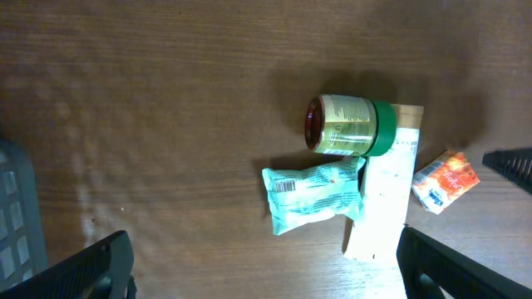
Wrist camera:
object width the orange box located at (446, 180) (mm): 54
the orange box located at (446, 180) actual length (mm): 79
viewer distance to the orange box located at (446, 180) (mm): 345
